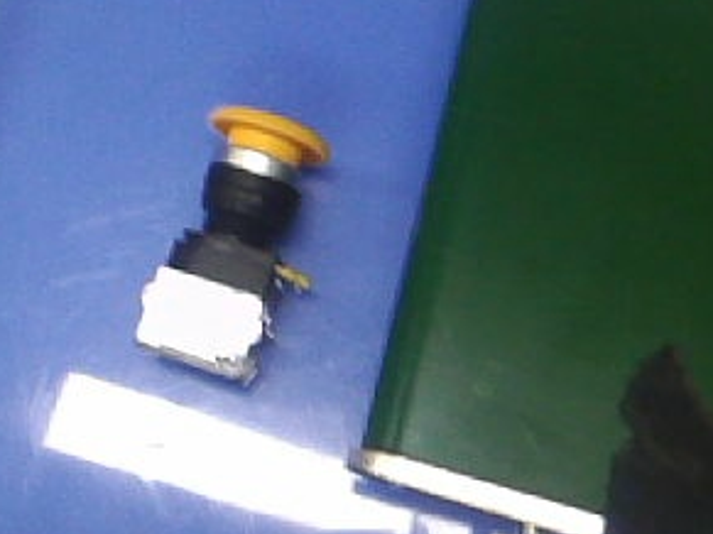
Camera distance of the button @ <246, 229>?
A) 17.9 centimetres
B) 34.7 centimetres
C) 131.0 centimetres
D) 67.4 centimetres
B) 34.7 centimetres

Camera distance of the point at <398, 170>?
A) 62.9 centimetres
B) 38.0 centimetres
B) 38.0 centimetres

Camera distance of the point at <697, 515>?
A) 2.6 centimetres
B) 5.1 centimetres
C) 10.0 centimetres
C) 10.0 centimetres

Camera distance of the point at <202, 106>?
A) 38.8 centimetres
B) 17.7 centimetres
A) 38.8 centimetres

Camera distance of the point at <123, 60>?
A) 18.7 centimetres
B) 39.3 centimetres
B) 39.3 centimetres

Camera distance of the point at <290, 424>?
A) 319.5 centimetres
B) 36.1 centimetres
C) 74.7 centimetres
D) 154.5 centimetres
B) 36.1 centimetres

